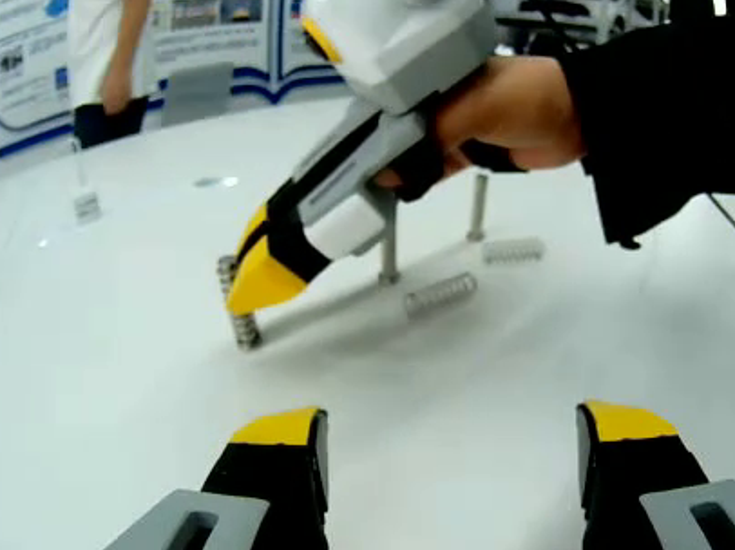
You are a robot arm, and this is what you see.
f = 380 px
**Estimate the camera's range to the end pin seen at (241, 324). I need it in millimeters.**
About 212 millimeters

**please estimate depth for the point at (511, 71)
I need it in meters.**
About 0.141 meters

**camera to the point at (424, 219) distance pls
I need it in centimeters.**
About 36.4 centimeters

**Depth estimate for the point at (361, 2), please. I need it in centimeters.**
About 11.8 centimeters

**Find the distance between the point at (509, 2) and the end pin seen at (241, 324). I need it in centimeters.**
About 277.0 centimeters

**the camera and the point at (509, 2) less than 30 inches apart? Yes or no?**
No

